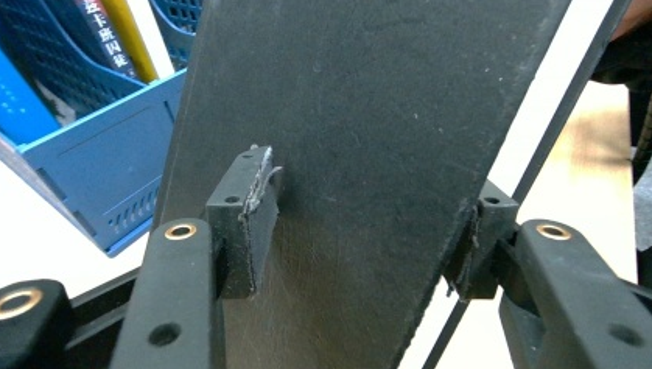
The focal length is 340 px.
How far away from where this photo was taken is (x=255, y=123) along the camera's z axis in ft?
0.392

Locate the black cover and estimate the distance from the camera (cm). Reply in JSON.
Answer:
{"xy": [369, 114], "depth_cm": 9.5}

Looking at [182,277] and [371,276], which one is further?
[371,276]

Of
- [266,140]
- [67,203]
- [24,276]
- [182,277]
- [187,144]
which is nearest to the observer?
[182,277]

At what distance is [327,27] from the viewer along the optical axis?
10.5 cm

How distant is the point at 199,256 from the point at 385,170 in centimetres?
5.1

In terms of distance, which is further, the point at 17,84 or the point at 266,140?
the point at 17,84

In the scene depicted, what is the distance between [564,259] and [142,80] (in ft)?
1.068

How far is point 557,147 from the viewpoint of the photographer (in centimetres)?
30.8

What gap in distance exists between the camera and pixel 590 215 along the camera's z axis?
249 millimetres

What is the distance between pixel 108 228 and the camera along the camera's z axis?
230 millimetres

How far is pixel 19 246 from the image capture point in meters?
0.247

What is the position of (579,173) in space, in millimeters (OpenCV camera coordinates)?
(213, -9, 281)

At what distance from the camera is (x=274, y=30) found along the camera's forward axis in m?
0.121

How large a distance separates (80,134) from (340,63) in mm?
173

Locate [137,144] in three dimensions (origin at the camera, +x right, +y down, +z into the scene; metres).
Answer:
(-0.126, -0.027, 0.224)

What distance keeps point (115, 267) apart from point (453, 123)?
24.2 cm

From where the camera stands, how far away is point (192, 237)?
69 millimetres
